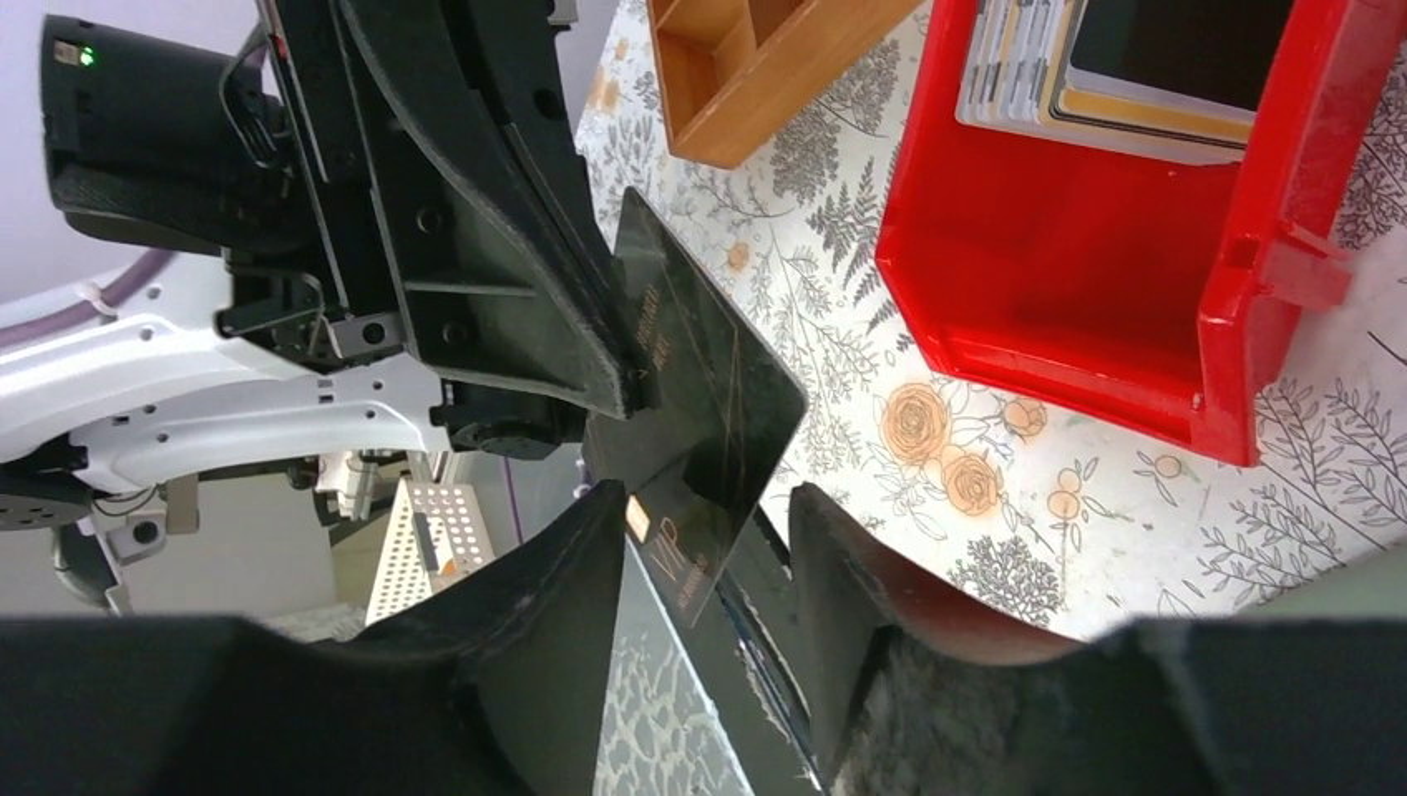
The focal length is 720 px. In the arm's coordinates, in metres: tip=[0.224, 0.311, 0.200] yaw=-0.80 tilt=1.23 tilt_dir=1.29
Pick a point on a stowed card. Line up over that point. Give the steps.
Stowed card: at (696, 451)
Going straight down, the gripper lands at: (706, 494)
Offset right in the picture ≈ 0.002 m
Offset up in the picture ≈ 0.009 m
Picture right, in the arm's axes = (cos(yaw), sin(yaw)) = (cos(-0.80), sin(-0.80)) = (0.697, -0.717)
Picture up, in the arm's axes = (-sin(yaw), cos(yaw)) = (0.717, 0.697)
Move = offset right * picture right + offset up * picture up = 0.002 * (0.697, -0.717) + 0.009 * (0.717, 0.697) = (0.008, 0.005) m
New position = tip + move = (0.224, 0.311) + (0.008, 0.005) = (0.232, 0.316) m
Distance to move = sqrt(0.008^2 + 0.005^2) = 0.009 m
Lined up before moving (within 0.02 m)? 0.009 < 0.02, so yes
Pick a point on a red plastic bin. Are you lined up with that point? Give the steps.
Red plastic bin: at (1105, 277)
Going straight down, the gripper lands at: (706, 494)
Offset right in the picture ≈ -0.008 m, after correcting for the viewing angle (in raw pixels, the point is right of the landing spot)
Offset up in the picture ≈ 0.076 m
Picture right, in the arm's axes = (cos(yaw), sin(yaw)) = (cos(-0.80), sin(-0.80)) = (0.697, -0.717)
Picture up, in the arm's axes = (-sin(yaw), cos(yaw)) = (0.717, 0.697)
Move = offset right * picture right + offset up * picture up = -0.008 * (0.697, -0.717) + 0.076 * (0.717, 0.697) = (0.049, 0.059) m
New position = tip + move = (0.224, 0.311) + (0.049, 0.059) = (0.273, 0.370) m
Distance to move = sqrt(0.049^2 + 0.059^2) = 0.077 m
Lined up (within 0.02 m)? 0.077 >= 0.02, so no
